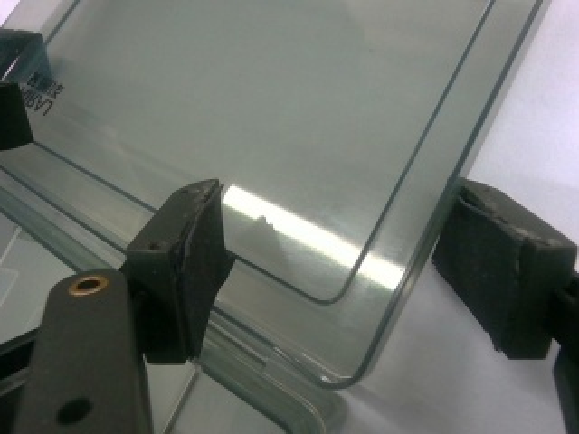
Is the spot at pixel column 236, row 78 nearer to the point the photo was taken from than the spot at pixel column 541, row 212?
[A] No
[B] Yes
A
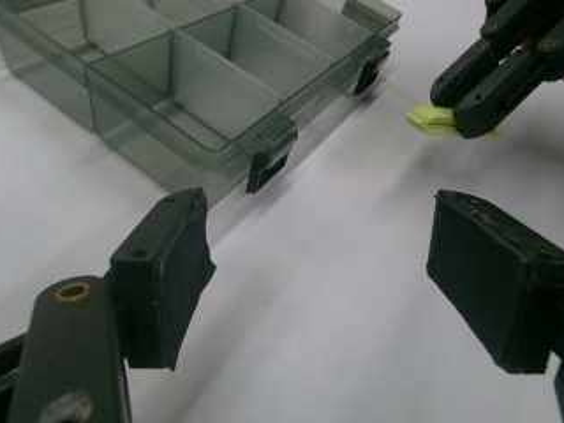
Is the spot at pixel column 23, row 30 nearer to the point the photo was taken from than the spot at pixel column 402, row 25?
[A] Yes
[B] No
A
